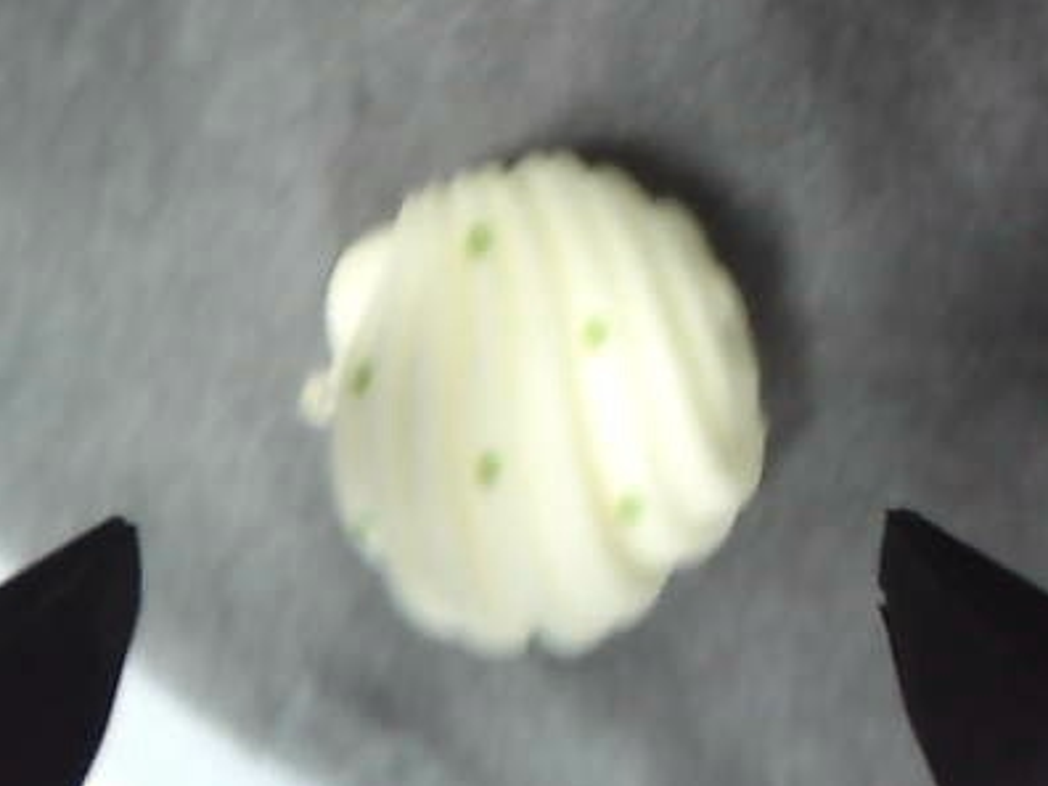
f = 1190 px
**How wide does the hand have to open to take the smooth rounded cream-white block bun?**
0.054 m

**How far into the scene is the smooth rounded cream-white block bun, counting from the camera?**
0.135 m

